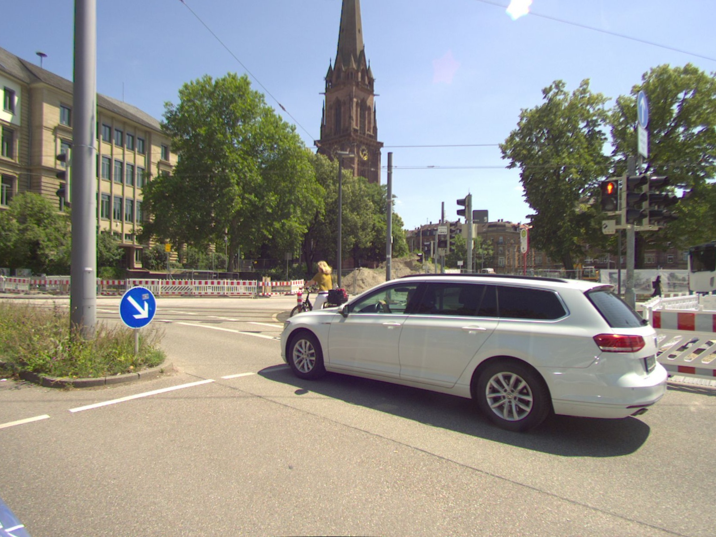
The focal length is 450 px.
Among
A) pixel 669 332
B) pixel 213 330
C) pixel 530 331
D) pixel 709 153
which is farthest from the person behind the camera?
pixel 709 153

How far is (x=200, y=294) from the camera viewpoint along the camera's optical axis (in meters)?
28.7

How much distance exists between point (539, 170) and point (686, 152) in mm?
12928

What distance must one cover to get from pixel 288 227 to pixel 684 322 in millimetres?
37371

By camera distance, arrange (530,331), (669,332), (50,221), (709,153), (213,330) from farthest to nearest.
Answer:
(709,153) > (50,221) > (213,330) > (530,331) > (669,332)

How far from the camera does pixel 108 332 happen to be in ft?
21.4

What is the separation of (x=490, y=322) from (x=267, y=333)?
25.4 ft

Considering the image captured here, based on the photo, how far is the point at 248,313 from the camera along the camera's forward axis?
17.4 metres

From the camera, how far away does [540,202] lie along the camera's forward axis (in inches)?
1753

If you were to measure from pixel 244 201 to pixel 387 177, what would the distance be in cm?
2155

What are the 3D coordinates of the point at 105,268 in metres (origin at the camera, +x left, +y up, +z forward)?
(21.11, -0.01, 36.18)

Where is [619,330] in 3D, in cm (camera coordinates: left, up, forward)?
(-216, -50, 384)

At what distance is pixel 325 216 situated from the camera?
50.9 metres

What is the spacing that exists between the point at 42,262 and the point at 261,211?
62.0 ft

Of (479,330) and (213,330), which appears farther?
(213,330)

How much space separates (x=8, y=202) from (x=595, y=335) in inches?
1826

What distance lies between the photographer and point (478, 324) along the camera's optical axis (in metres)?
4.50

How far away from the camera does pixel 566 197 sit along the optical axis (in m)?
42.4

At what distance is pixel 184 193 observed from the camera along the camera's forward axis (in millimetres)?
40476

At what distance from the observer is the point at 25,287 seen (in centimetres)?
2888

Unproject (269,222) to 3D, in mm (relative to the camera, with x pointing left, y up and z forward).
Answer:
(8565, 4296, 42619)

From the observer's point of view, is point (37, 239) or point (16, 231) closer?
point (37, 239)

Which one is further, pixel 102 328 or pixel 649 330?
pixel 102 328
